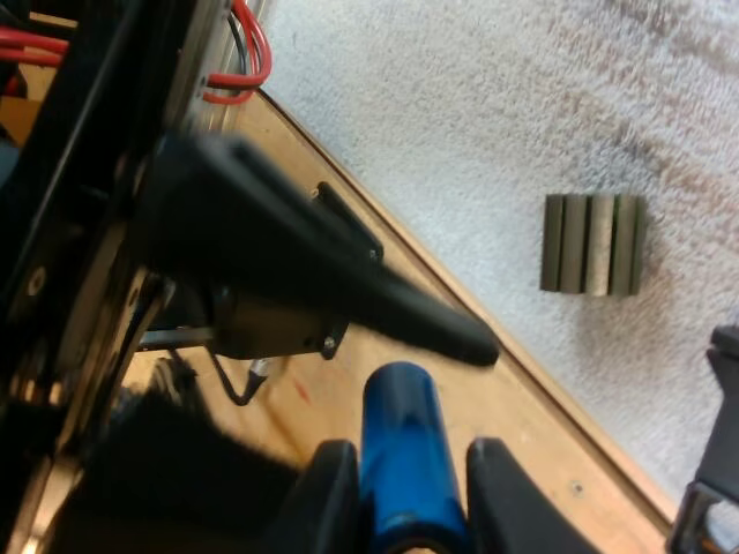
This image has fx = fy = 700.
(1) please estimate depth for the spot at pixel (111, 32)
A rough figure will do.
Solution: The depth is 0.13 metres.
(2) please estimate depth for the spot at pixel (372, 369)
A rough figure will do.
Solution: The depth is 0.44 metres.
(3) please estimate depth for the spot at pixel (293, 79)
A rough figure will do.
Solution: The depth is 0.49 metres.
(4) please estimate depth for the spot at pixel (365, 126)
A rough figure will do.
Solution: The depth is 0.43 metres.
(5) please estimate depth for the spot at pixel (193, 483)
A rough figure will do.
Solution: The depth is 0.15 metres.
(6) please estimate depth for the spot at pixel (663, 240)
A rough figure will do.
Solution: The depth is 0.29 metres.
